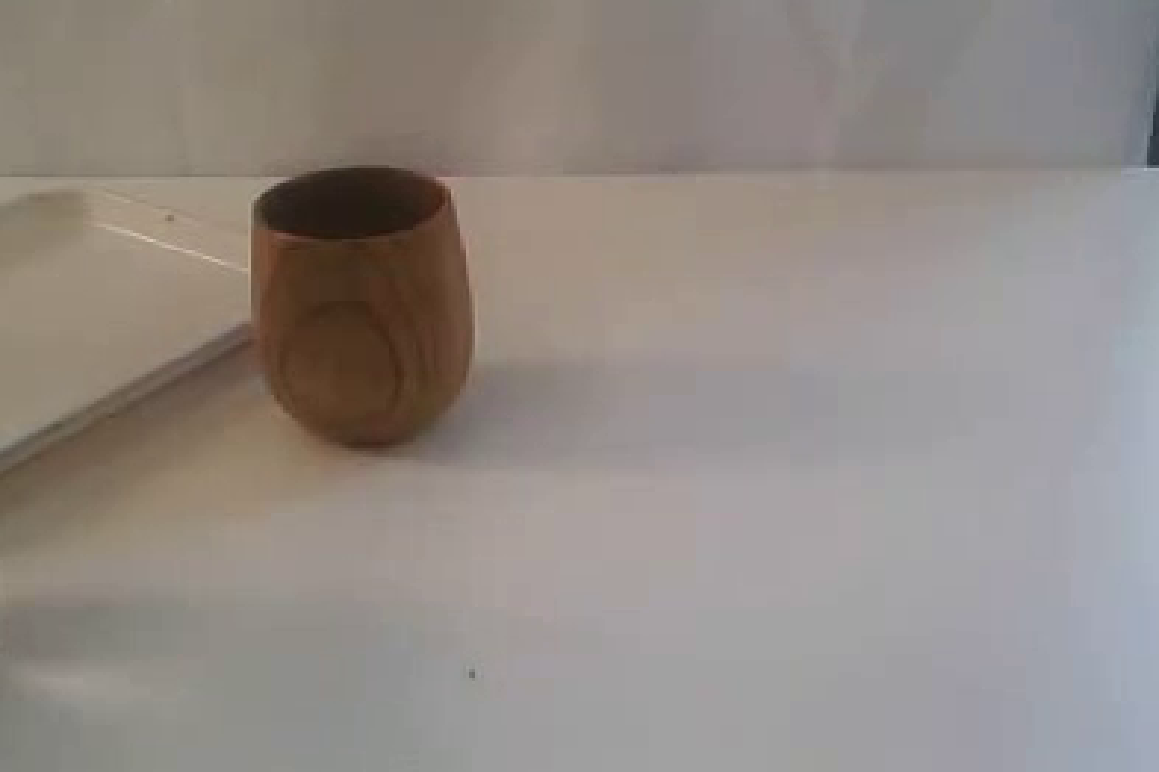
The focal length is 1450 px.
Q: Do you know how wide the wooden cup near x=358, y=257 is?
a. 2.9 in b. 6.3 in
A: a.
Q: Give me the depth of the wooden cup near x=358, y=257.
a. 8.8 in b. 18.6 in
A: b.
